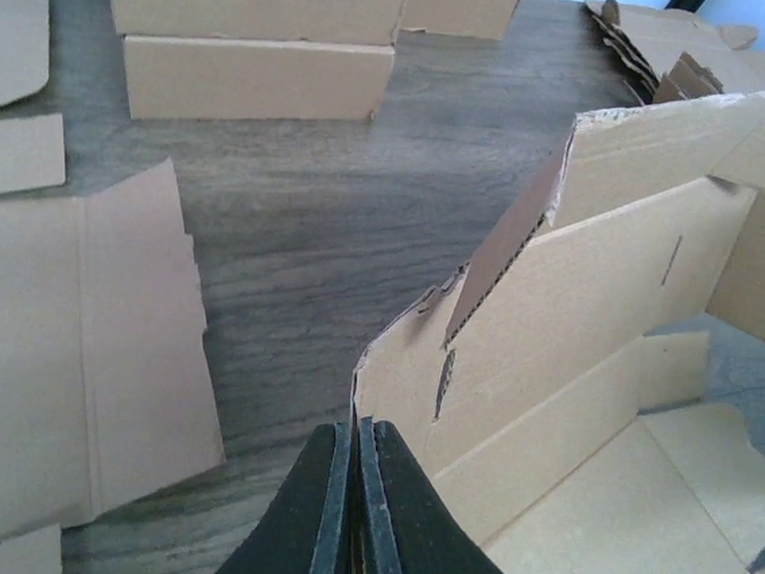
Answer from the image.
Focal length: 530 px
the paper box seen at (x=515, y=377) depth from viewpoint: 21 cm
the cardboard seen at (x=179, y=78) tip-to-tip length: 18 cm
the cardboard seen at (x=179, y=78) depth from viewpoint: 34 cm
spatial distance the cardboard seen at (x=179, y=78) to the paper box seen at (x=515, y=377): 28 cm
